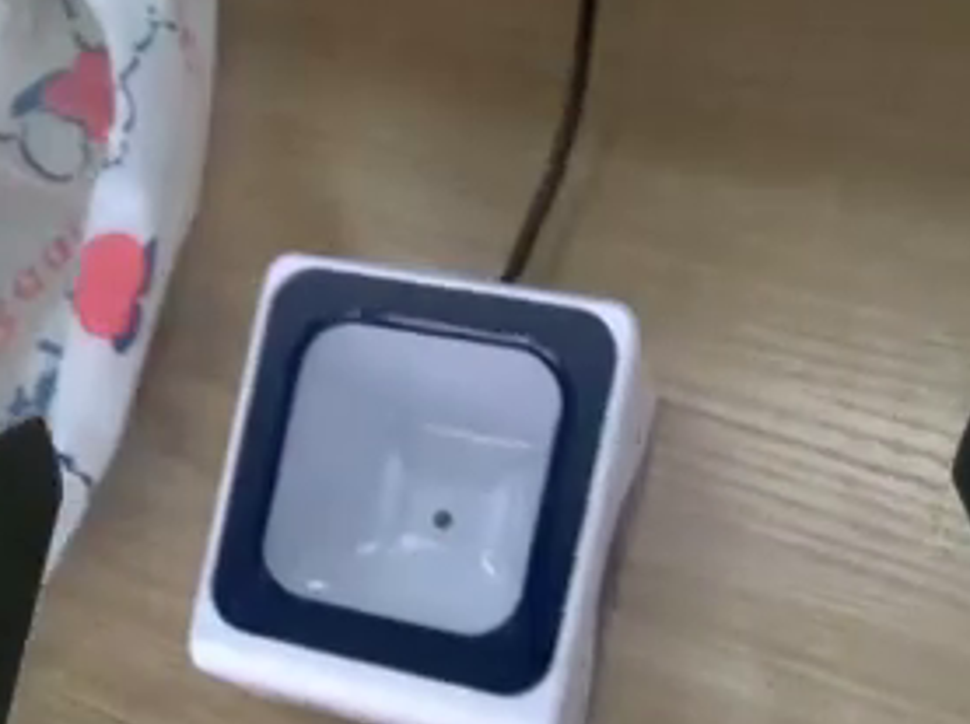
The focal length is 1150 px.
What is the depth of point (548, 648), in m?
0.256
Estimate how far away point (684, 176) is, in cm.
33.7
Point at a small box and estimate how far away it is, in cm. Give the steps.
Pixel: (442, 396)
Opposite edges: (229, 457), (612, 542)
Size in the image = sqrt((612 - 229)^2 + (542 - 457)^2) = 392 px
Physical size ≈ 9.3 cm
Distance = focal length * physical size / size in the image = 1150 * 9.3 / 392 = 27.3 cm
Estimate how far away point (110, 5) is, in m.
0.278
